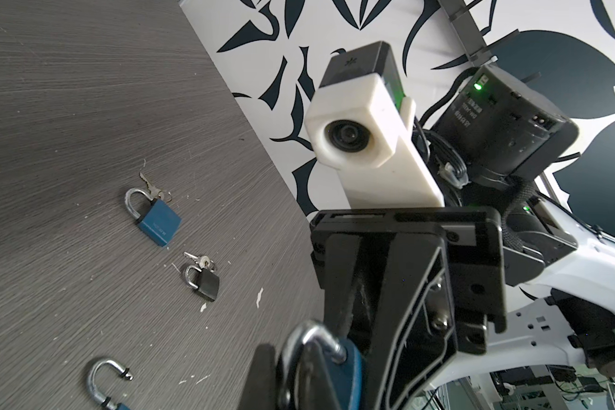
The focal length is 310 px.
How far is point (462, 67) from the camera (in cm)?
60.0
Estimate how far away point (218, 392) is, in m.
0.352
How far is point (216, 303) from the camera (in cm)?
40.4
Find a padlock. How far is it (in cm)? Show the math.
Position in the image: (160, 223)
Edge pixels: (127, 190), (173, 235)
Apparent size = sqrt((173 - 127)**2 + (235 - 190)**2) = 64 px
True size ~ 7.2 cm
Distance = focal length * true size / apparent size = 310 * 7.2 / 64 = 34.9 cm
